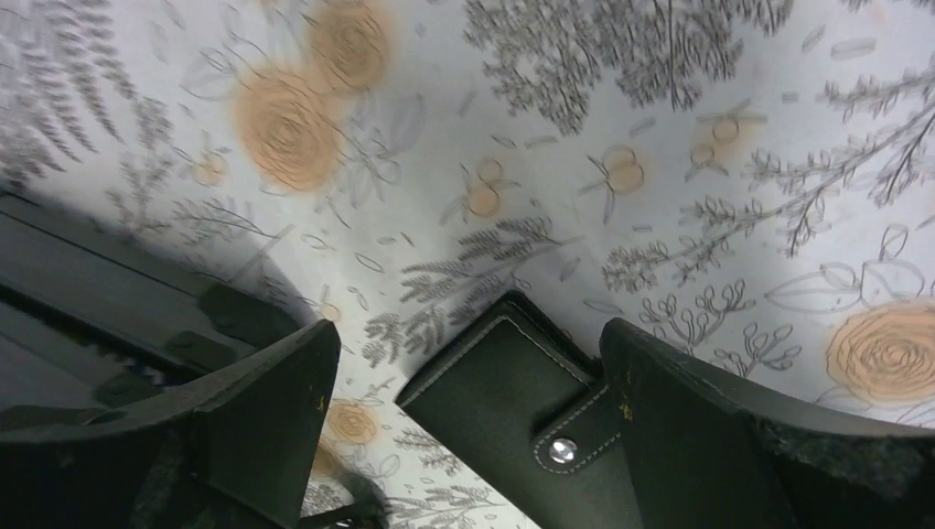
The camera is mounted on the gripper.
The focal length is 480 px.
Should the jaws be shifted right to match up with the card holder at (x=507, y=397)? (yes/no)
yes
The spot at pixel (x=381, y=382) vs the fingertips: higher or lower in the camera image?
lower
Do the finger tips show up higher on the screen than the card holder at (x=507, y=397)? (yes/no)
yes
